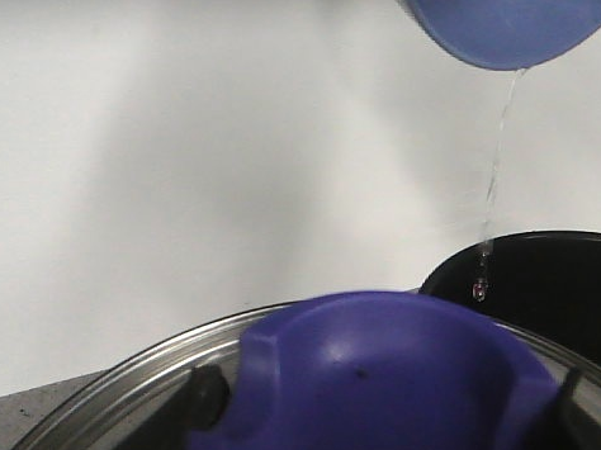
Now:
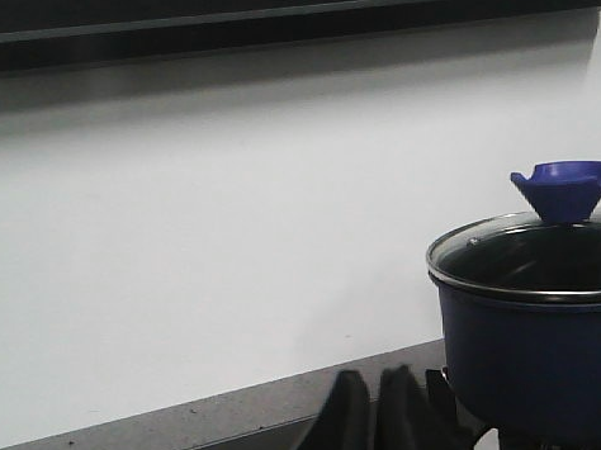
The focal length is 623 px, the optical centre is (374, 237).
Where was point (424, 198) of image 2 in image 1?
[364, 136]
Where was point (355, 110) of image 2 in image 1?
[282, 2]
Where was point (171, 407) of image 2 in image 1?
out of view
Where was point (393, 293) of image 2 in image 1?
[310, 254]
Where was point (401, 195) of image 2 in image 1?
[334, 131]
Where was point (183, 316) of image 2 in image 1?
[2, 287]
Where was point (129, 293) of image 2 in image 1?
out of view
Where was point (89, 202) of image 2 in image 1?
out of view
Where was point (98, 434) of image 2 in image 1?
out of view
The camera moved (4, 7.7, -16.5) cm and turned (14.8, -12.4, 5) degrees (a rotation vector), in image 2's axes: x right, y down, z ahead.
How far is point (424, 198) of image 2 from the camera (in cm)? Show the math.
In image 1: (364, 136)
Lens distortion: small
Without the rotation = (364, 136) rotated by (-14.8, 12.4, -5) degrees = (499, 293)
Shift in y = 293 - 198 = 95 px
Pixels from centre = 293 - 237 = 56 px
Depth = (focal length * move down - pixels from centre * move ahead) / shift = (623 * 7.7 - 56 * (-16.5)) / 95 = (4797.1 - (-924)) / 95 = 5721.1 / 95 = 60.2 cm
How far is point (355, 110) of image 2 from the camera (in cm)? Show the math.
In image 1: (282, 2)
Lens distortion: small
Without the rotation = (282, 2) rotated by (-14.8, 12.4, -5) degrees = (408, 177)
Shift in y = 177 - 110 = 67 px
Pixels from centre = 177 - 237 = -60 px
Depth = (focal length * move down - pixels from centre * move ahead) / shift = (623 * 7.7 - (-60) * (-16.5)) / 67 = (4797.1 - 990) / 67 = 3807.1 / 67 = 56.8 cm
